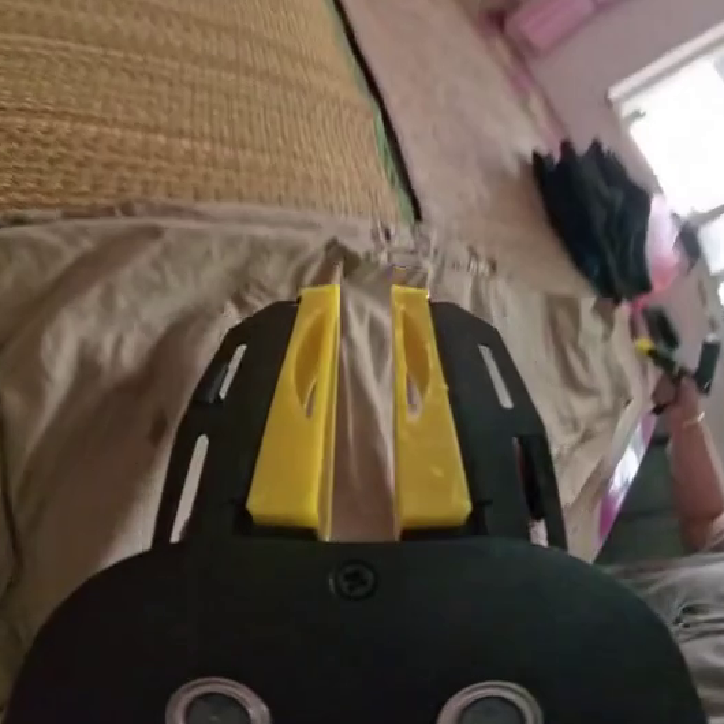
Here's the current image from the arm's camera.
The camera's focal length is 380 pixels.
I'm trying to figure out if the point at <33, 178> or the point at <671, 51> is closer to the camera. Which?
The point at <33, 178>

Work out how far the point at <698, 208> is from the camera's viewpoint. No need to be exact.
184 centimeters

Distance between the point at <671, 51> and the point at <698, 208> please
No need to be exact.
109 centimeters

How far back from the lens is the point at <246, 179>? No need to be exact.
36 centimeters

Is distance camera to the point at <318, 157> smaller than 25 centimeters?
Nope

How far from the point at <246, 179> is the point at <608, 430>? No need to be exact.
103 centimeters

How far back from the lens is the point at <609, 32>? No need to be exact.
166 centimeters

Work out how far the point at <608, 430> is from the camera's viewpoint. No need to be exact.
91 centimeters

